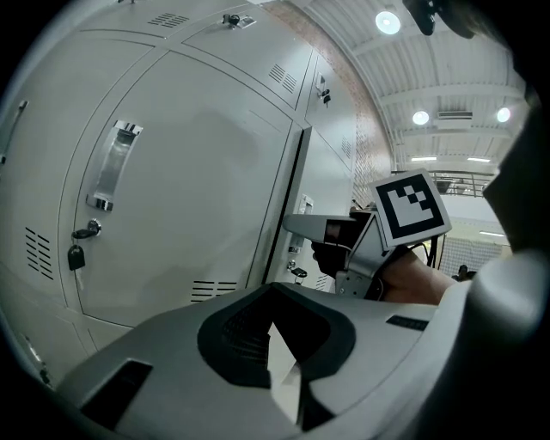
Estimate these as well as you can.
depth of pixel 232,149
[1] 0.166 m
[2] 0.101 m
1
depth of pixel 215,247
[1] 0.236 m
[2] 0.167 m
2
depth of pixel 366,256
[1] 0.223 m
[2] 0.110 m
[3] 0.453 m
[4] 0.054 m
2
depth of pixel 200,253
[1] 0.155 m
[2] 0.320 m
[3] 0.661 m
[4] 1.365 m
1
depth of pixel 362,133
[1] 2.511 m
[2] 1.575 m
2
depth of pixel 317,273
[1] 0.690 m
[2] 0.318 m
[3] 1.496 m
2
